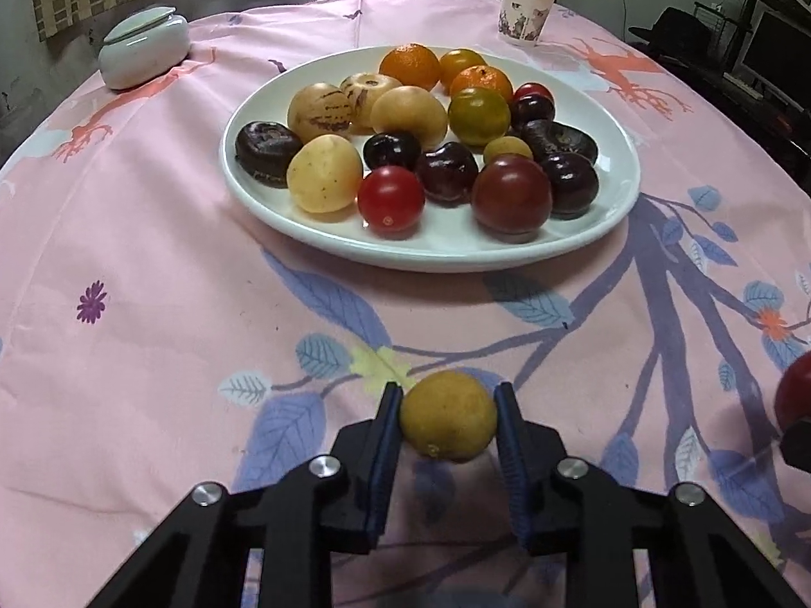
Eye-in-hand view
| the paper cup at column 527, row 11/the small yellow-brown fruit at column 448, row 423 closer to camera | the small yellow-brown fruit |
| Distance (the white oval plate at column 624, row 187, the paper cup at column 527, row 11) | 13.4 inches |
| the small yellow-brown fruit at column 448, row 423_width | 1.1 inches |
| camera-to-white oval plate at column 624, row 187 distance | 7.8 inches |
